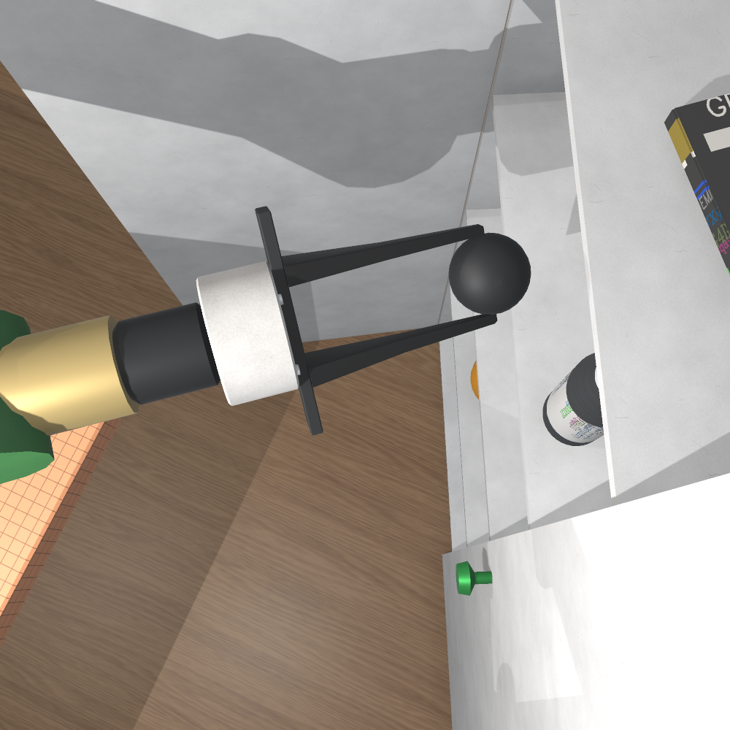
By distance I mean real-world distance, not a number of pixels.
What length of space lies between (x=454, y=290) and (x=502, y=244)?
0.032 m

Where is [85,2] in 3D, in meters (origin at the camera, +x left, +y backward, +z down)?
(0.175, -0.495, -0.227)

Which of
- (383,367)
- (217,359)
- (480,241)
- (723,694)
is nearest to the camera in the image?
(723,694)

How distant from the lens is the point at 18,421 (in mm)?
340

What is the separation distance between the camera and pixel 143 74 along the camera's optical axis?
0.570 metres

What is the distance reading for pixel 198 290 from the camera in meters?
0.351

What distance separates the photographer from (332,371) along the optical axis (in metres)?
0.375

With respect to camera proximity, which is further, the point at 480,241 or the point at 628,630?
the point at 480,241

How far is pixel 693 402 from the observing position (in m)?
0.361

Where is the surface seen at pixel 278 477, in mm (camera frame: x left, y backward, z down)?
(132, -1203, 170)

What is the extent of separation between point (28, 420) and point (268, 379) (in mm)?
105

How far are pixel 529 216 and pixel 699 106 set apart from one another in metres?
0.231

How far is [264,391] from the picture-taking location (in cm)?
36.5

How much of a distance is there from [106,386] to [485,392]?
1.661 ft

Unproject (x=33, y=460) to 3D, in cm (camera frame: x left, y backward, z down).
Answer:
(14.8, -35.4, 4.3)

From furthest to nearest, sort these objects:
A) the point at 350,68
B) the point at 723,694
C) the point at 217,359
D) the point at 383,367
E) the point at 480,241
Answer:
1. the point at 383,367
2. the point at 350,68
3. the point at 480,241
4. the point at 217,359
5. the point at 723,694

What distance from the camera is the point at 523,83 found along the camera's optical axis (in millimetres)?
627

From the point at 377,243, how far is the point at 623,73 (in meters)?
0.158

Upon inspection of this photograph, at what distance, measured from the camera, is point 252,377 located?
0.355m

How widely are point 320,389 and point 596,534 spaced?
3.027ft

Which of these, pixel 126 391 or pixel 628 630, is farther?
pixel 126 391

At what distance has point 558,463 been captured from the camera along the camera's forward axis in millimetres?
564
